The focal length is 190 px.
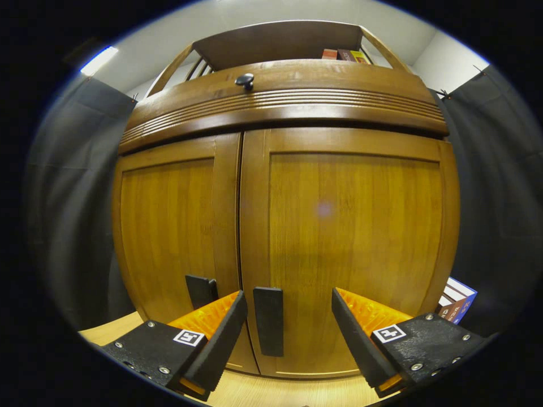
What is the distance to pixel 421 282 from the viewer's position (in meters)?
0.149

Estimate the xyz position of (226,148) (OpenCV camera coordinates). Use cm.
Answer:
(-5.8, -7.9, 21.5)

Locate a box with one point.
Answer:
[460,302]

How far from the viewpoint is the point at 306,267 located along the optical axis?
18.7cm

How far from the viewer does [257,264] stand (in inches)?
7.79

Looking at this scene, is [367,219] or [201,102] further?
[201,102]

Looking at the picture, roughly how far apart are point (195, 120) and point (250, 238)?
20.5cm

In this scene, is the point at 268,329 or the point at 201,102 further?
the point at 201,102

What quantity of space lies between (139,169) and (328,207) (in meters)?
0.301

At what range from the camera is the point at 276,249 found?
19.5 cm

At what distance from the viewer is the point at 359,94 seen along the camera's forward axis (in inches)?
7.11

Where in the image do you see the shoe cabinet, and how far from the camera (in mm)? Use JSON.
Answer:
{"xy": [281, 112], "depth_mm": 199}

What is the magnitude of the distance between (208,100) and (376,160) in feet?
0.832

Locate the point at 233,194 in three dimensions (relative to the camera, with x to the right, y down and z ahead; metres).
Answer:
(-0.045, -0.013, 0.211)

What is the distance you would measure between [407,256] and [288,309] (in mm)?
164

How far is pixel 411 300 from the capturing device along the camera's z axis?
0.491 feet

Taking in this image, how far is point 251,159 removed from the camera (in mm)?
205

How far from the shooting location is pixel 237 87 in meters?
0.218
